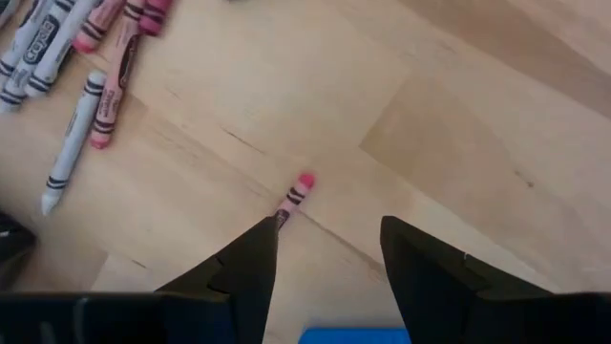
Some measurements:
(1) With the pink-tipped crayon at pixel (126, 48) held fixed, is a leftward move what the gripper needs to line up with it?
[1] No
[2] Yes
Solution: 2
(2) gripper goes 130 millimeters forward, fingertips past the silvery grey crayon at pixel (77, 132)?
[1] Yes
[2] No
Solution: 1
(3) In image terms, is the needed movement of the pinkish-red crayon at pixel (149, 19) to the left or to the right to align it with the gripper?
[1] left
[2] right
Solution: 2
